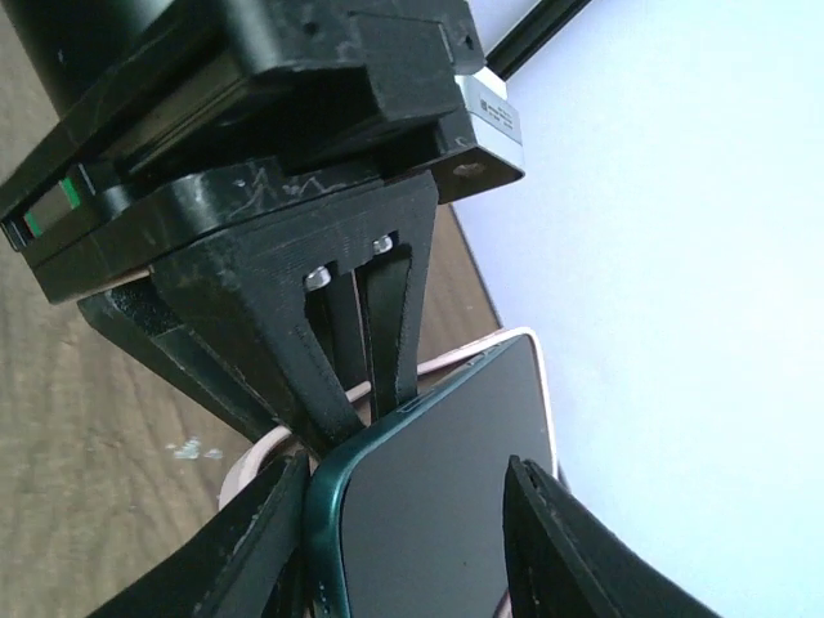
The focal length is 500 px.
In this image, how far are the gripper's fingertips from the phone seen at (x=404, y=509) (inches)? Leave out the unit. 0.4
